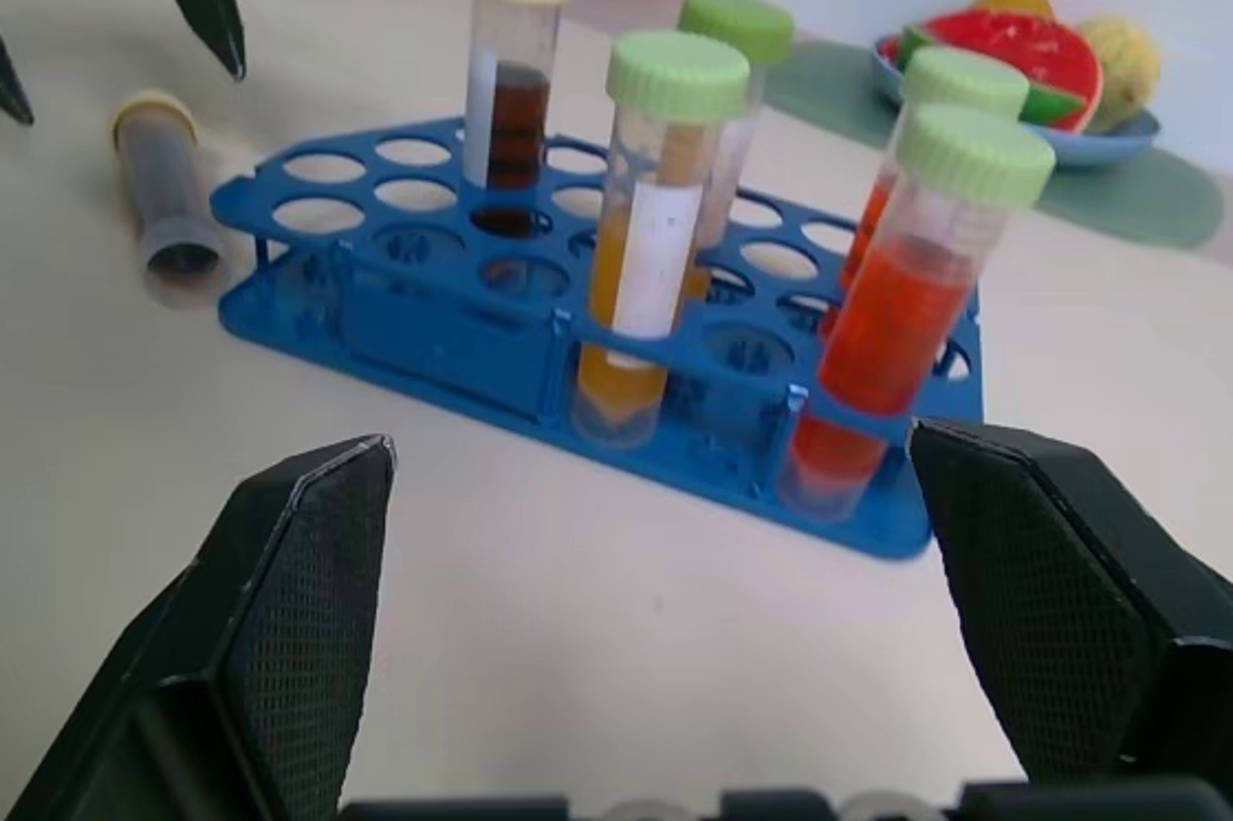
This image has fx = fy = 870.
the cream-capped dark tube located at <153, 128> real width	2 centimetres.
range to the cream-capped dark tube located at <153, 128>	33 centimetres.
